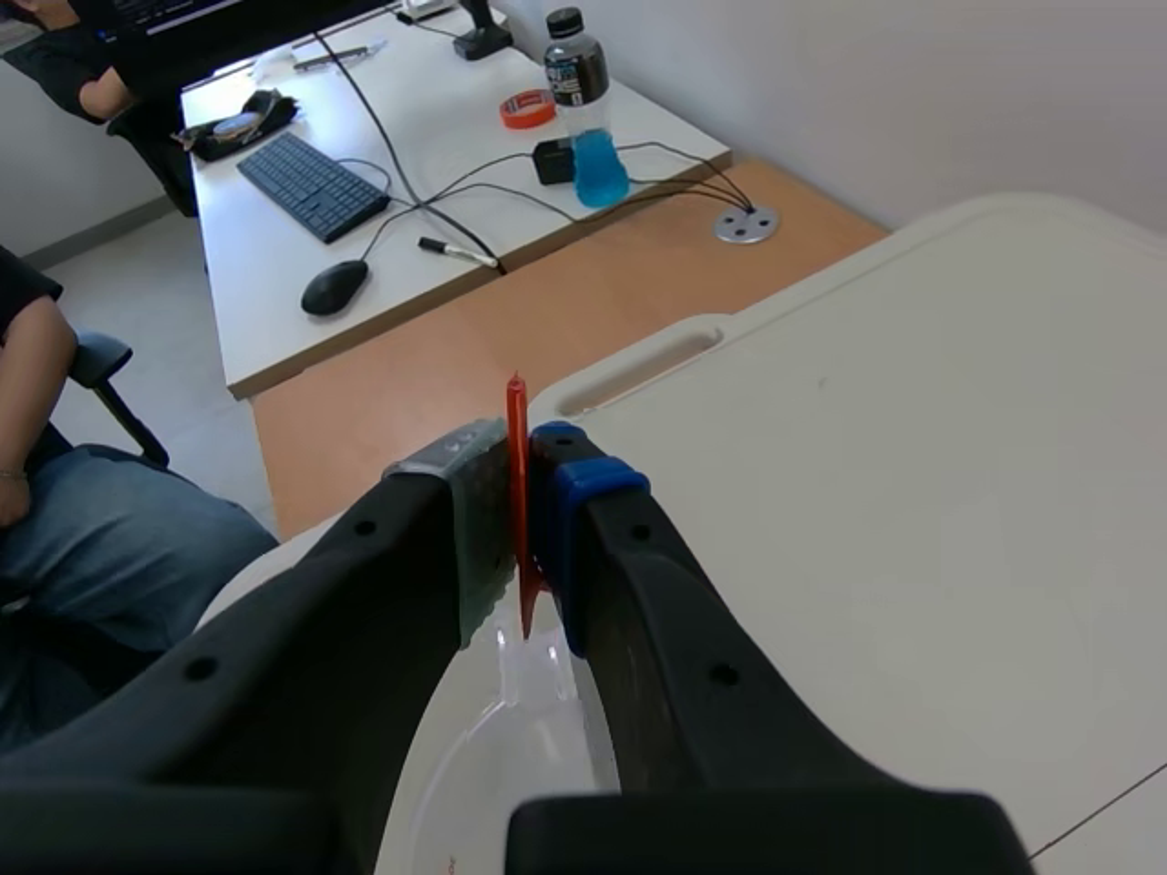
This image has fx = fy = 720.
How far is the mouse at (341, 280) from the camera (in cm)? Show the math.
Physical size ≈ 9.6 cm
Opposite edges: (309, 312), (361, 261)
Size in pixels = sqrt((361 - 309)^2 + (312 - 261)^2) = 73 px
Distance = focal length * physical size / size in pixels = 720 * 9.6 / 73 = 94.7 cm
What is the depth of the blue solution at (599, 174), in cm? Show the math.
Physical size ≈ 8.9 cm
Opposite edges: (589, 132), (607, 205)
Size in pixels = sqrt((607 - 589)^2 + (205 - 132)^2) = 75 px
Distance = focal length * physical size / size in pixels = 720 * 8.9 / 75 = 85.4 cm
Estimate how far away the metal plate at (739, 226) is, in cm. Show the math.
Physical size ≈ 7.3 cm
Opposite edges: (715, 225), (779, 225)
Size in pixels = 779 - 715 = 64 px
Distance = focal length * physical size / size in pixels = 720 * 7.3 / 64 = 82.1 cm
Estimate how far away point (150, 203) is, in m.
2.73
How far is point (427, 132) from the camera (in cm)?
116.4
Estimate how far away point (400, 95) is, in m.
1.30
